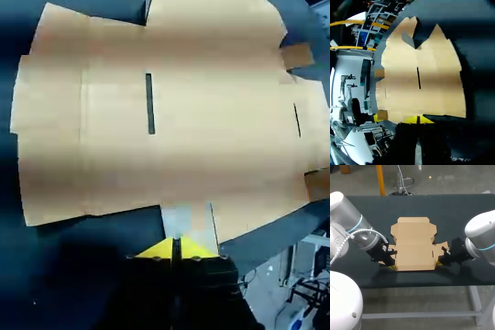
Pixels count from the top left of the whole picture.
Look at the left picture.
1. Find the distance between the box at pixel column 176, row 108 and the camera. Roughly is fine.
about 0.13 metres
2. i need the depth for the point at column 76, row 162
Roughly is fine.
about 0.11 metres
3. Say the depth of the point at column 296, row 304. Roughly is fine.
about 1.43 metres
